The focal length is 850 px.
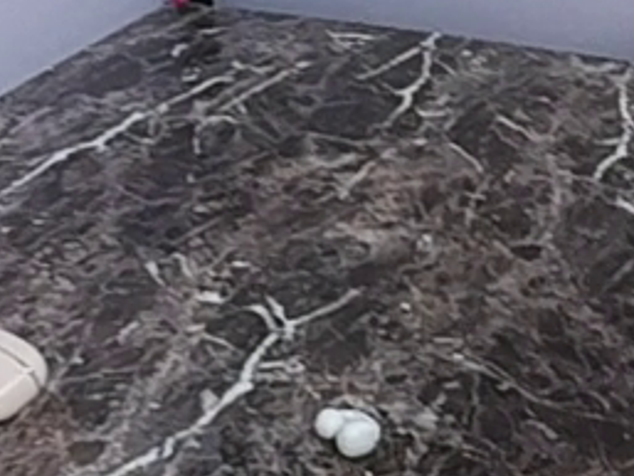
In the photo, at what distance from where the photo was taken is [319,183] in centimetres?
52.3

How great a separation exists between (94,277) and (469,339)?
20.6 centimetres

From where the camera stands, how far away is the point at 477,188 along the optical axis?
0.51 metres

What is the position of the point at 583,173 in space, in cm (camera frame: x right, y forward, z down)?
(16.6, 50.9, -3.9)

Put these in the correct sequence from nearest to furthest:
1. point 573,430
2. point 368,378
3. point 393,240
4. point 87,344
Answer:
point 573,430 < point 368,378 < point 87,344 < point 393,240

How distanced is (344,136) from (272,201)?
8.9cm

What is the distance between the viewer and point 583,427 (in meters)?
0.34

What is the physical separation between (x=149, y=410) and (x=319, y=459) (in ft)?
0.27

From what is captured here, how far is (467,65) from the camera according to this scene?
25.99 inches

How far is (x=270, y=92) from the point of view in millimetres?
644

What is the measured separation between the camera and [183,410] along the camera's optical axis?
369 mm

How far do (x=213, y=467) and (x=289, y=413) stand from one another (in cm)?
4.3

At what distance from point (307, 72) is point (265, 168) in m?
0.15

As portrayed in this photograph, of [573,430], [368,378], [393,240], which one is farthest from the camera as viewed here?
[393,240]

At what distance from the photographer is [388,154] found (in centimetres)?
54.6

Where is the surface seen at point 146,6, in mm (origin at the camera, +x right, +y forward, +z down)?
(-186, 870, -242)

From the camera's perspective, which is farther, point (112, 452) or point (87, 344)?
point (87, 344)

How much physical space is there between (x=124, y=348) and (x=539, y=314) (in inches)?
7.96

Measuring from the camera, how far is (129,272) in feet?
1.51

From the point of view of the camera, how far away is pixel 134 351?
1.330ft

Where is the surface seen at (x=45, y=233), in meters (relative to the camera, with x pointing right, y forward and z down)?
(-0.164, 0.496, 0.000)

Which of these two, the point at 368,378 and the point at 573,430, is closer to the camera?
the point at 573,430
